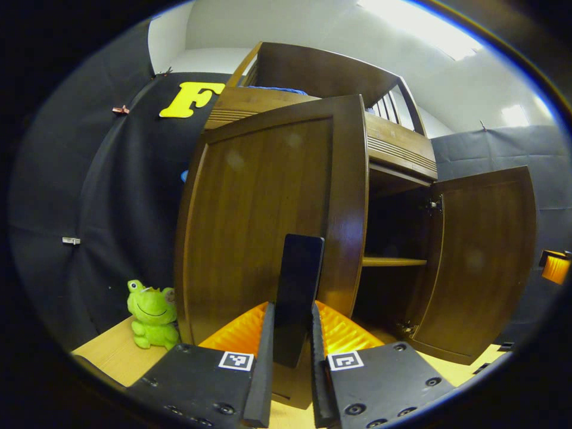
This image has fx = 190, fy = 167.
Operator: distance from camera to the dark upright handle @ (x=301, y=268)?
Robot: approximately 12.8 cm
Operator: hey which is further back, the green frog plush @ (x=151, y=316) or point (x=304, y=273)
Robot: the green frog plush @ (x=151, y=316)
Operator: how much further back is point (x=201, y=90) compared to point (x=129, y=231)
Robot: approximately 13.7 cm
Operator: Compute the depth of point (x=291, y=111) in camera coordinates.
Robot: approximately 19.9 cm
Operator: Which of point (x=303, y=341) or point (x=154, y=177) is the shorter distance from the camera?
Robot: point (x=303, y=341)
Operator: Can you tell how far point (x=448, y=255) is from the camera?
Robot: approximately 31.4 cm
